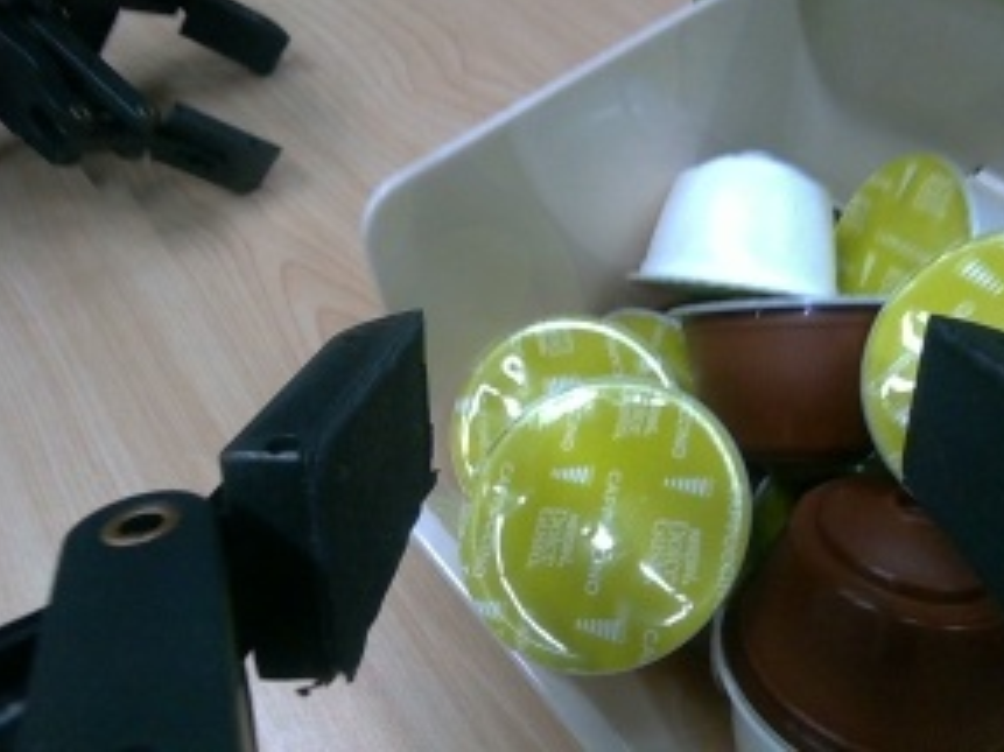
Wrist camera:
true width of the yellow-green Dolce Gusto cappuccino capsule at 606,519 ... 52 mm.
